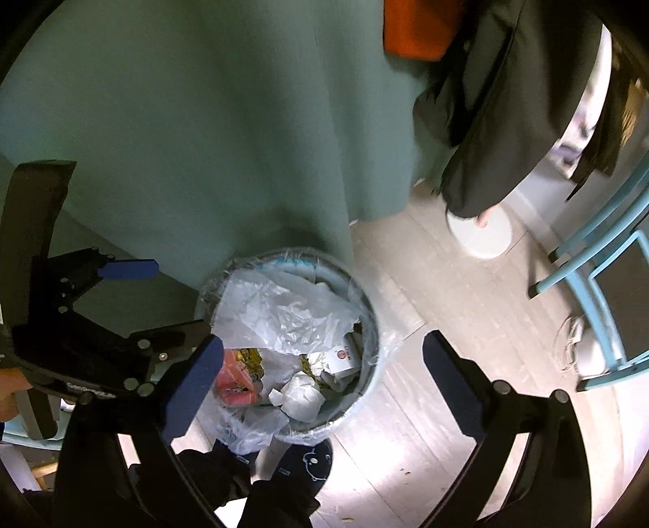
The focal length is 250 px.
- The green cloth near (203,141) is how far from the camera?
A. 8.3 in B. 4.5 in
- A
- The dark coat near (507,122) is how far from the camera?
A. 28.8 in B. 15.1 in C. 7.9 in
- C
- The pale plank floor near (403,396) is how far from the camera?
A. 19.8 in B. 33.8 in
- A
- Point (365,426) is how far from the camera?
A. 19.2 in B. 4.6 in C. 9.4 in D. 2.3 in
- A
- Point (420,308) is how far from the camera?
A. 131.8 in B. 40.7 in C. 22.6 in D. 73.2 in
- C
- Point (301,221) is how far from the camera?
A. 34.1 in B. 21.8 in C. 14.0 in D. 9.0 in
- C
